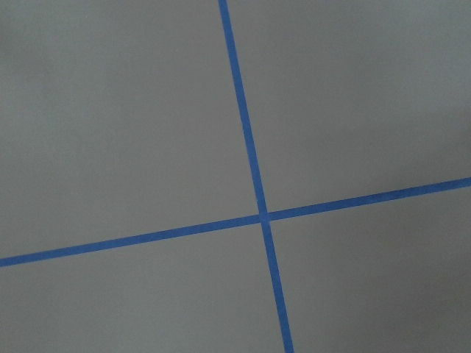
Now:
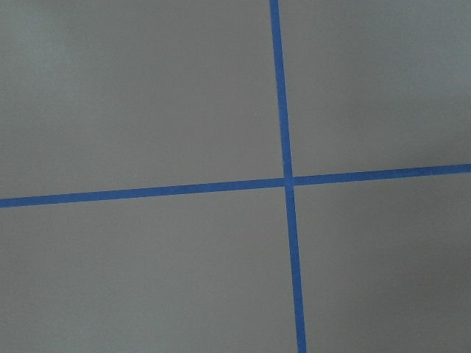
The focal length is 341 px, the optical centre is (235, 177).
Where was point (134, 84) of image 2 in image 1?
[108, 140]
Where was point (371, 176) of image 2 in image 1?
[345, 204]
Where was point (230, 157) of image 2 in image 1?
[205, 199]
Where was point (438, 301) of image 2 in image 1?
[429, 324]
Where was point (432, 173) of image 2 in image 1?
[406, 195]
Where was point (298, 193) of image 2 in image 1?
[275, 228]
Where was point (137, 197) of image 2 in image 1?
[120, 247]
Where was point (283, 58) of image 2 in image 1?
[246, 99]
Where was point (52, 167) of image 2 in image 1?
[39, 225]
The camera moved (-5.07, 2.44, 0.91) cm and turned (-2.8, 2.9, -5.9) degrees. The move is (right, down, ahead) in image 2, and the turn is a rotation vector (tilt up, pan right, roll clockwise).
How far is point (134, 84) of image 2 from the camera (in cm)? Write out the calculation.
Match in image 1: (108, 140)
Lens distortion: small
With the camera's turn undone = (108, 140) rotated by (2.8, -2.9, 5.9) degrees = (92, 108)
Parallax in x = 92 - 134 = -42 px
Pixels from centre = 92 - 235 = -143 px
Depth = (focal length · move right - pixels from centre · move ahead) / parallax = (341 · (-5.07) - (-143) · 0.91) / (-42) = (-1728.87 - (-130.13)) / (-42) = -1598.74 / (-42) = 38.1 cm
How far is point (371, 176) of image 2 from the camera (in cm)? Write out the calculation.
Match in image 1: (345, 204)
Lens distortion: small
With the camera's turn undone = (345, 204) rotated by (2.8, -2.9, 5.9) degrees = (323, 197)
Parallax in x = 323 - 371 = -48 px
Pixels from centre = 323 - 235 = 88 px
Depth = (focal length · move right - pixels from centre · move ahead) / parallax = (341 · (-5.07) - 88 · 0.91) / (-48) = (-1728.87 - 80.08) / (-48) = -1808.95 / (-48) = 37.7 cm
